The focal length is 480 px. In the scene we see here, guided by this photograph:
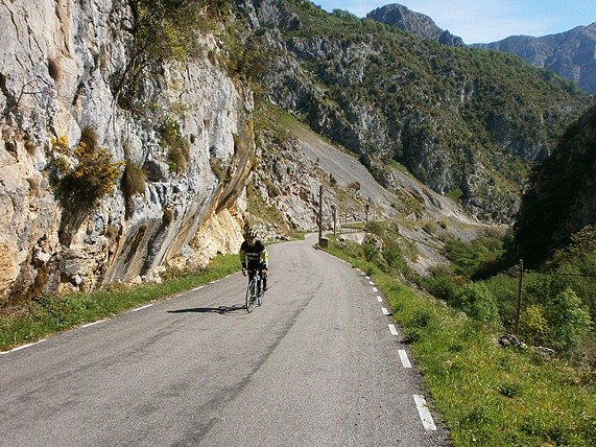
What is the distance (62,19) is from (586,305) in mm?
24609

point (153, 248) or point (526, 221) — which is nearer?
point (153, 248)

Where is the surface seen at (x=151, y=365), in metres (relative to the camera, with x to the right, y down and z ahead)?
(-2.12, 2.05, 6.96)

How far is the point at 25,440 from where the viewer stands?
4422 mm

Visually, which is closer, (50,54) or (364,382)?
(364,382)

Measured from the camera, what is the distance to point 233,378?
645cm

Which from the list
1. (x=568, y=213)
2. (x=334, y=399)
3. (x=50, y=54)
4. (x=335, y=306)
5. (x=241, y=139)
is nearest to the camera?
(x=334, y=399)

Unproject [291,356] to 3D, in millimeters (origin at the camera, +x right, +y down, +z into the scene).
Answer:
(-101, 2159, 7741)

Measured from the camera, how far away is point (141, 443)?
4.45 m

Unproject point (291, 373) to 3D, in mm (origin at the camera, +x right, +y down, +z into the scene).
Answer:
(-89, 2142, 6827)

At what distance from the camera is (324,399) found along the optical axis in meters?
5.82

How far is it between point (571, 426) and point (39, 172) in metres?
10.2

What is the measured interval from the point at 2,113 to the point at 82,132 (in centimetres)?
271

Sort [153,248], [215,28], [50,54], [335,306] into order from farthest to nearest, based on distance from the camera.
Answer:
[215,28]
[153,248]
[335,306]
[50,54]

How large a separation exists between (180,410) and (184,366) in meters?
1.73

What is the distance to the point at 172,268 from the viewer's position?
19112mm

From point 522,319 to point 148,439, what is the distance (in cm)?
2180

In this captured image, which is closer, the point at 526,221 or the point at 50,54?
the point at 50,54

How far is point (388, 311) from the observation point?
13361 millimetres

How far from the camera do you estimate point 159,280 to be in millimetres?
17048

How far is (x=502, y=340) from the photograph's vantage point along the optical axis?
1063 cm

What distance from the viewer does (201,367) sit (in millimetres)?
6921

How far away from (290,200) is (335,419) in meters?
74.0
